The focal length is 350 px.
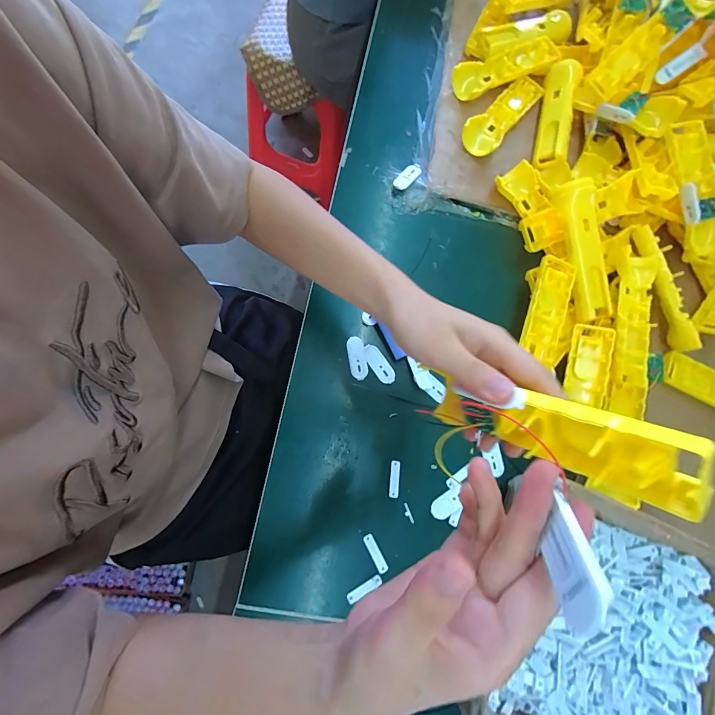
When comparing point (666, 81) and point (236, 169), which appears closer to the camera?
point (236, 169)

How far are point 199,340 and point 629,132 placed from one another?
61.1 cm

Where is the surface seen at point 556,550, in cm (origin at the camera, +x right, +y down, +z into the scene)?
(8.4, 8.2, 14.8)

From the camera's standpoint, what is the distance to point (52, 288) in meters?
0.20

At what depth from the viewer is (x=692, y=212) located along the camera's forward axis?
1.380 ft

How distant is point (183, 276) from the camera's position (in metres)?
0.33

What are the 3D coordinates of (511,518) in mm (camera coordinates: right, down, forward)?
(72, 75, 163)

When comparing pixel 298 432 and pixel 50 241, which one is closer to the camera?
pixel 50 241

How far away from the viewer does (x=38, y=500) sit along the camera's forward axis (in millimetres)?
211

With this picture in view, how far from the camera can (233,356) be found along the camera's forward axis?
0.45m

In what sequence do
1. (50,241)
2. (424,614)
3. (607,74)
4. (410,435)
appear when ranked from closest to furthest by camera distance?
(424,614), (50,241), (410,435), (607,74)

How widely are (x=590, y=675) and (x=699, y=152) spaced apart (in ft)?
1.94

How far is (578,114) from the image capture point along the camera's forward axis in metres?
0.52

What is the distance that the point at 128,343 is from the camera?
0.26m

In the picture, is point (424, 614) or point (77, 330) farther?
point (77, 330)

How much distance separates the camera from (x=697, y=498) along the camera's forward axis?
158mm

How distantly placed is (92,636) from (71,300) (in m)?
0.22

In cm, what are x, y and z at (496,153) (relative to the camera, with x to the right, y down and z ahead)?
(20.0, -29.2, 50.3)

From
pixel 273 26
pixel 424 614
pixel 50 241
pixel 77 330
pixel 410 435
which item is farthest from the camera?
pixel 273 26

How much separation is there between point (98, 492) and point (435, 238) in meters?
0.43

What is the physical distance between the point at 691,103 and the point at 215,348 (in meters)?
0.67

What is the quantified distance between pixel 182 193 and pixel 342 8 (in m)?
0.66

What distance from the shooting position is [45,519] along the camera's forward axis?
218 millimetres
